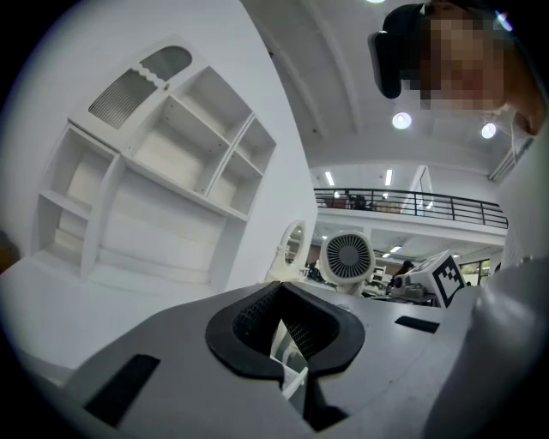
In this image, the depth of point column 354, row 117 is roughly 3.53 m.
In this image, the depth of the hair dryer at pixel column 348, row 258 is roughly 0.15 m.
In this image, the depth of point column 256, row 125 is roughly 0.78 m.
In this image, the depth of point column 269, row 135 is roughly 0.85 m.
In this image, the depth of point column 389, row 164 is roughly 3.58 m.
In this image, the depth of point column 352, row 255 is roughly 0.15 m.
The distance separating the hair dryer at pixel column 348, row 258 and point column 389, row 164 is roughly 5.58 m.
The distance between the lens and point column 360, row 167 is 4.35 m.
